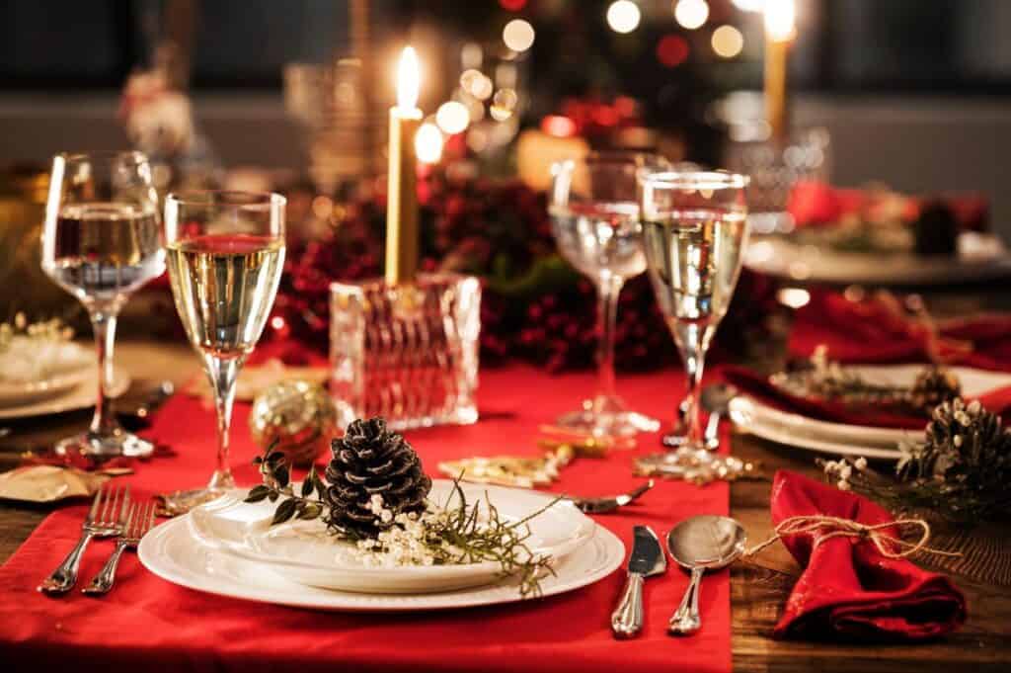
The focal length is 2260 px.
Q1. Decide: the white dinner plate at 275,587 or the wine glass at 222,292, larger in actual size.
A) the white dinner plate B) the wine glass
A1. A) the white dinner plate

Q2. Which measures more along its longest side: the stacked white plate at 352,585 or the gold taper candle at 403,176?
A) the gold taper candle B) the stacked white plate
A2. B) the stacked white plate

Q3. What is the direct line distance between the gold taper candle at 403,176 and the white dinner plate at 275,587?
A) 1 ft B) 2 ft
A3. B) 2 ft

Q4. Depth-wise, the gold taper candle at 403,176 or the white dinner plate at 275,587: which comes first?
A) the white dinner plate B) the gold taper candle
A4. A) the white dinner plate

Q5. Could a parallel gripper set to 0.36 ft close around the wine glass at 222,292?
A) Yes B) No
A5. A) Yes

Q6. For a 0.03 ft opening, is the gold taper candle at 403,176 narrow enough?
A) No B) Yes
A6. A) No

